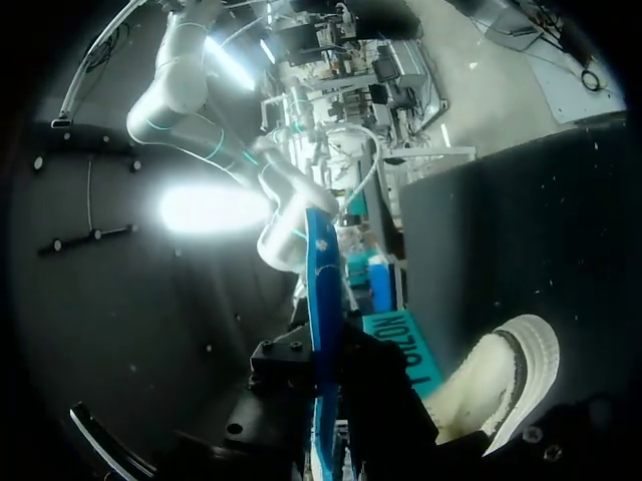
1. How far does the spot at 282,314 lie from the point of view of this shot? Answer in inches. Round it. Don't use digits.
two hundred five inches
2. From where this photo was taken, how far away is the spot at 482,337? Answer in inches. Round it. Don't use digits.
eight inches
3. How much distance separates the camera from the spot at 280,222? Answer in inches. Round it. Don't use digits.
fourteen inches
